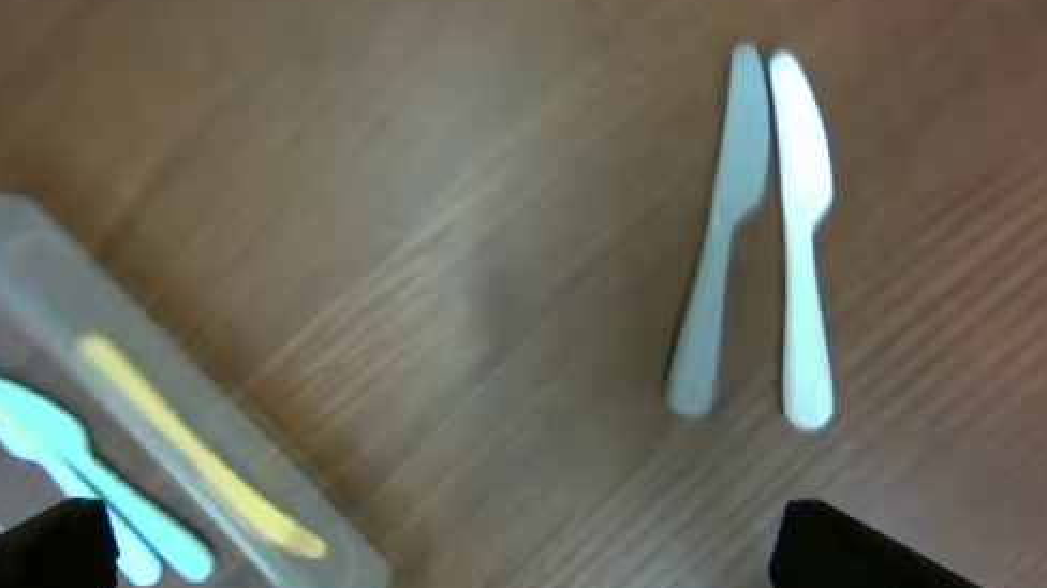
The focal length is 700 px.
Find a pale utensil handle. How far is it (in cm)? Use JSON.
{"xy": [691, 380], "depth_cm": 34.2}
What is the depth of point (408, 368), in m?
0.36
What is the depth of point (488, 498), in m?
0.36
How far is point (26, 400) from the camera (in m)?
0.39
